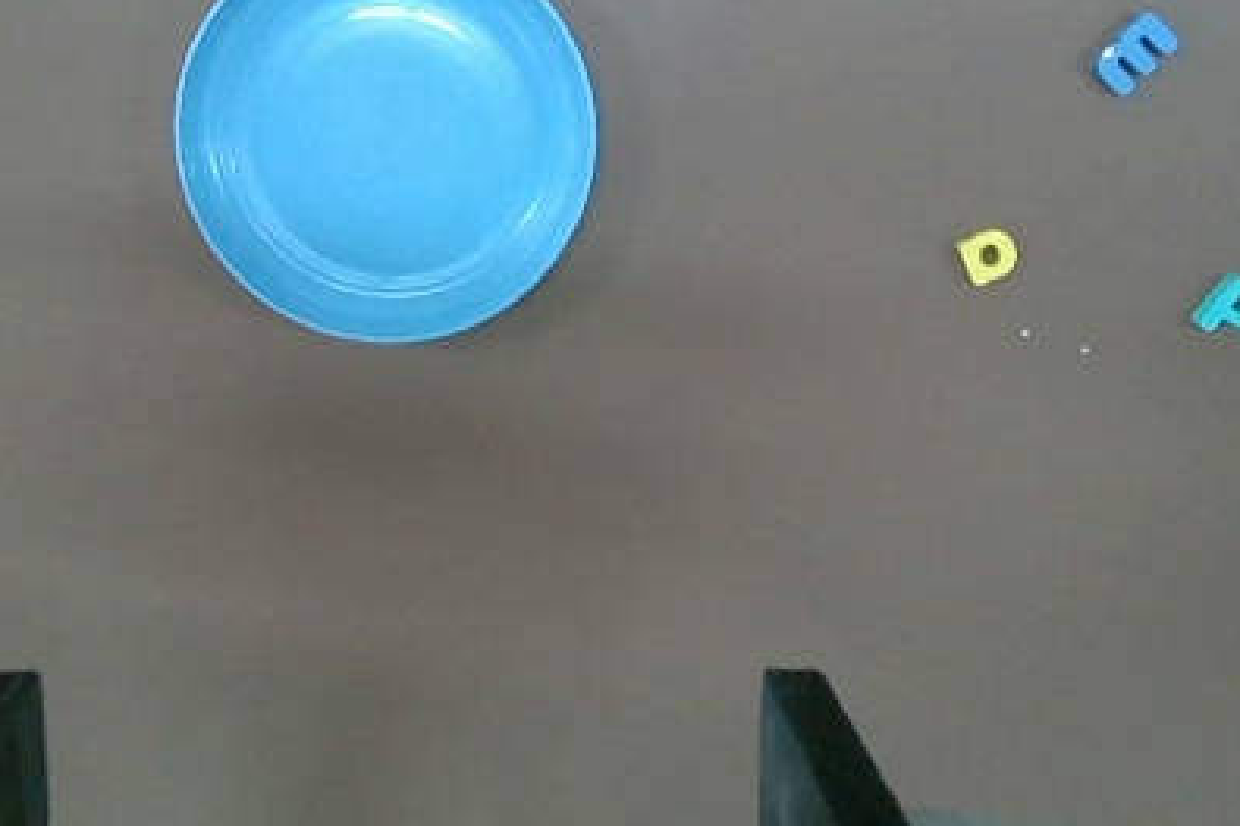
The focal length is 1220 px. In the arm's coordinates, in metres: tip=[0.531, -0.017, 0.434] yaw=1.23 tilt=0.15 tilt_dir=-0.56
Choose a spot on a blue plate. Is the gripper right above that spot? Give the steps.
Blue plate: at (387, 130)
Where the gripper would land: (489, 160)
Gap right in the image ≈ -0.048 m
Gap up in the image ≈ 0.016 m
Image right, in the arm's axes = (cos(yaw), sin(yaw)) = (cos(1.23), sin(1.23)) = (0.334, 0.942)
Image up, in the arm's axes = (-sin(yaw), cos(yaw)) = (-0.942, 0.334)
Move = gap right · image right + gap up · image up = -0.048 · (0.334, 0.942) + 0.016 · (-0.942, 0.334) = (-0.031, -0.040) m
Target = tip + move = (0.531, -0.017) + (-0.031, -0.040) = (0.500, -0.057) m
Distance to move = √((-0.031)² + (-0.040)²) = 0.051 m
Lined up (within 0.02 m)? 0.051 ≥ 0.02, so no
